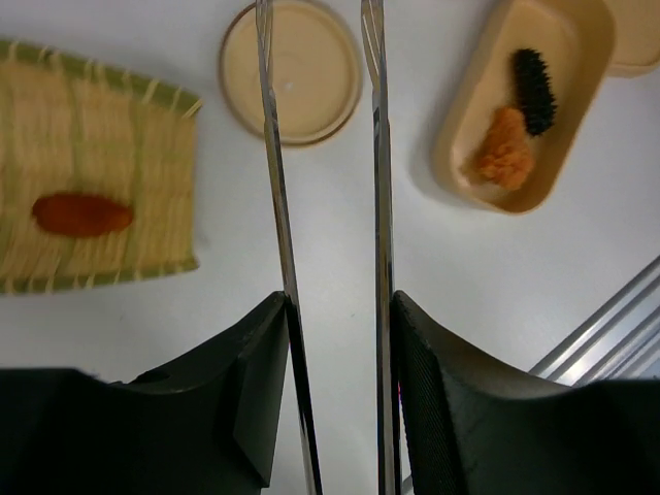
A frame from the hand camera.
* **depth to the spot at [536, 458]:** 4.4 centimeters
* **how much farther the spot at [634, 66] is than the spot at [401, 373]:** 24.5 centimeters
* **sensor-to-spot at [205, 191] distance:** 31.9 centimeters
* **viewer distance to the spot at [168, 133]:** 28.5 centimeters
